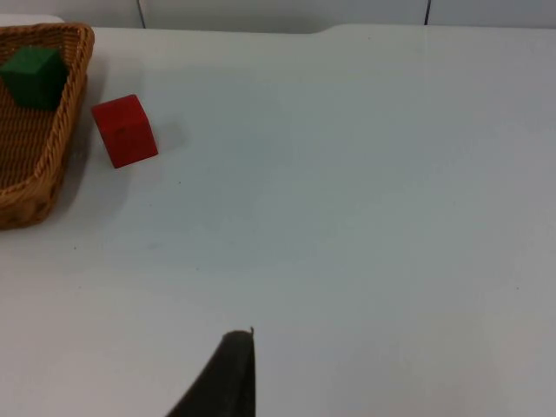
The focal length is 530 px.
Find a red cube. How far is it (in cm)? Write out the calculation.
Position in the image: (126, 130)
Edges: (114, 100), (135, 162)
Size in pixels = sqrt((135 - 114)**2 + (162 - 100)**2) = 65 px
Real size ~ 6.6 cm
Distance = focal length * real size / size in pixels = 530 * 6.6 / 65 = 53.8 cm
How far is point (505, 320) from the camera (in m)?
0.430
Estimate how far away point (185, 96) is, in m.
0.640
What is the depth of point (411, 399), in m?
0.392
